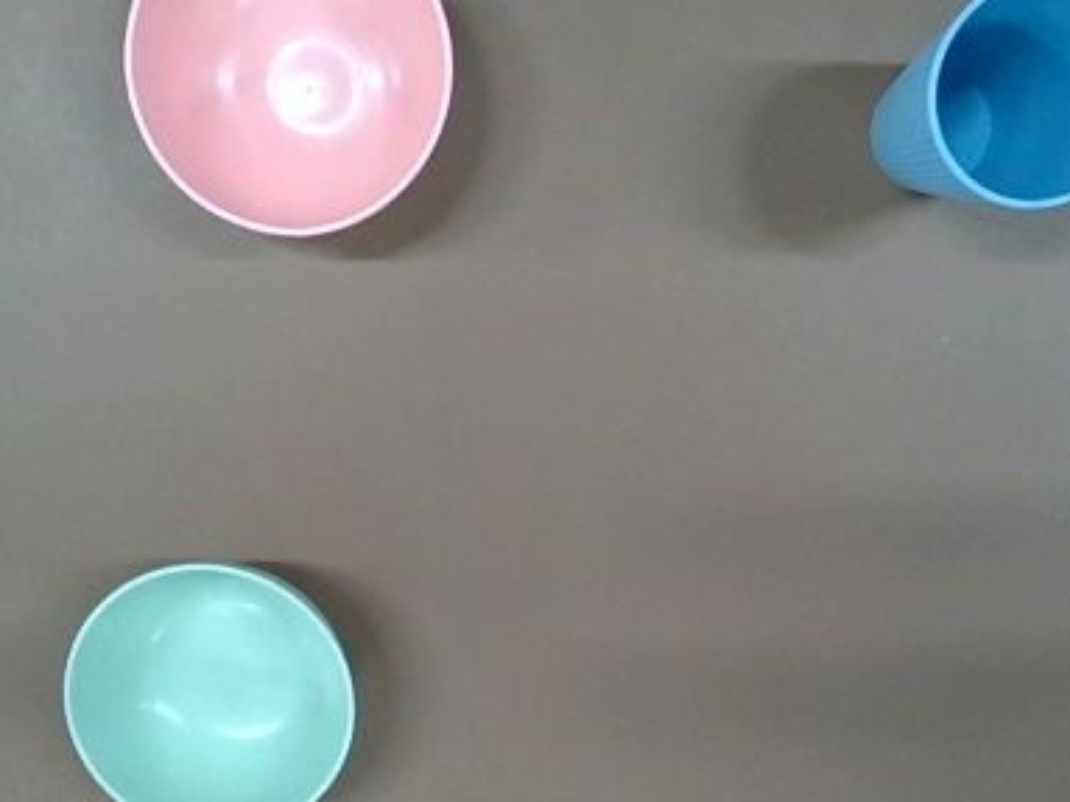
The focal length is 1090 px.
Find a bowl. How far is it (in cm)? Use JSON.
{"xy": [291, 57], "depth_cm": 48.2}
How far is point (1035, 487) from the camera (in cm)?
52.7
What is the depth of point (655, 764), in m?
0.558
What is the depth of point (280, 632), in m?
0.545
